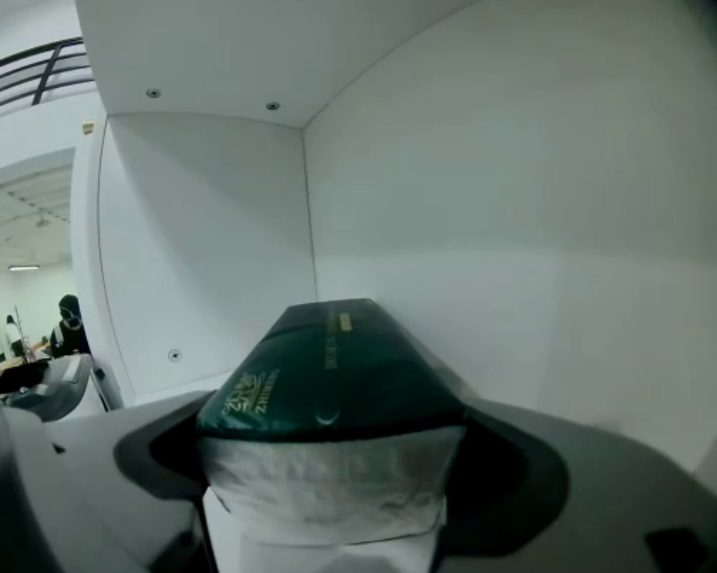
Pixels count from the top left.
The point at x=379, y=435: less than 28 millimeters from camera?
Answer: no
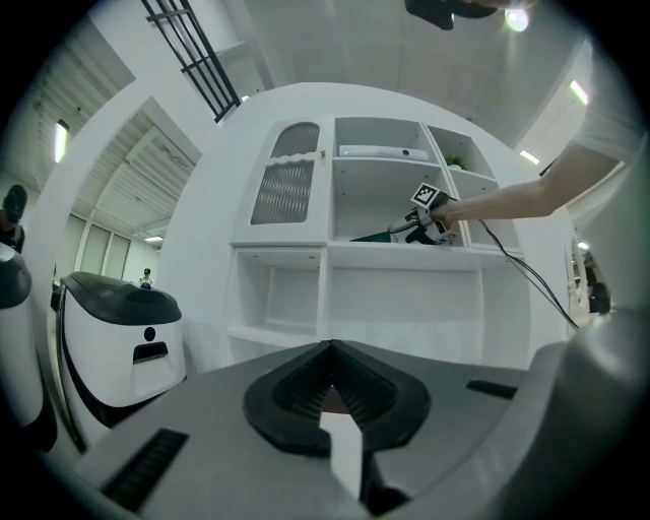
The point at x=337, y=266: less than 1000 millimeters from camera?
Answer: yes
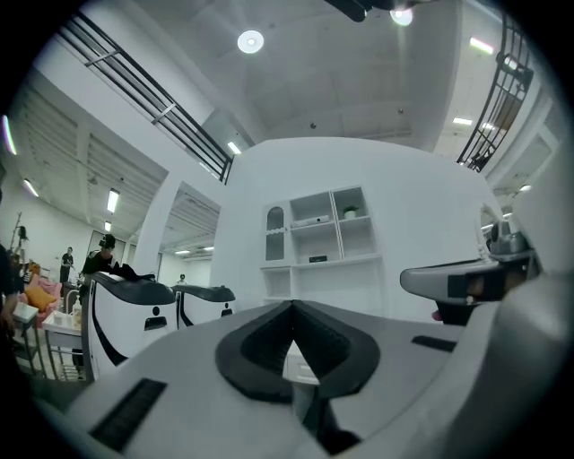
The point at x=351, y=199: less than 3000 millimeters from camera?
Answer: yes
